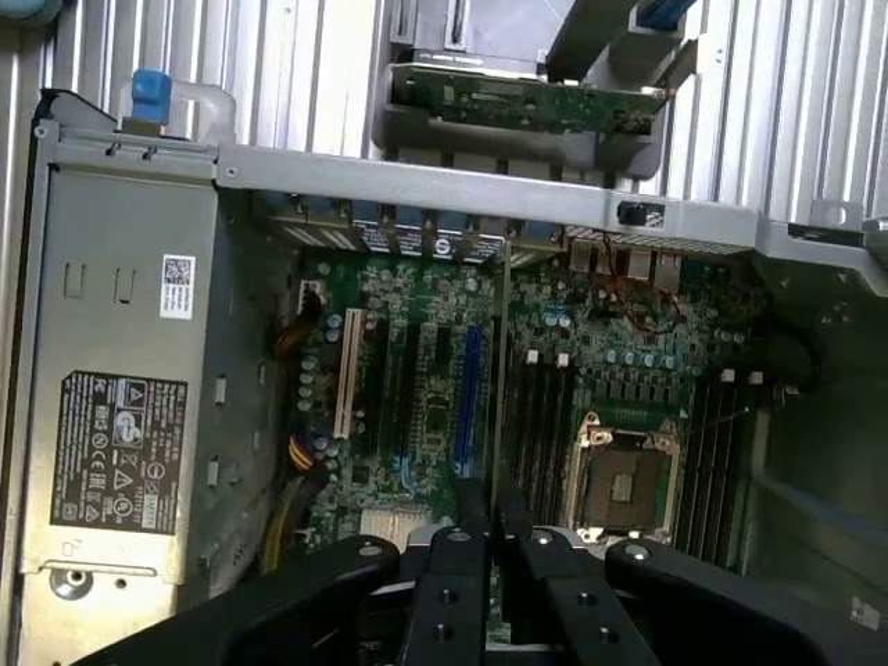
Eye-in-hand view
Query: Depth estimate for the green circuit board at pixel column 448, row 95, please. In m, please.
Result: 0.335 meters
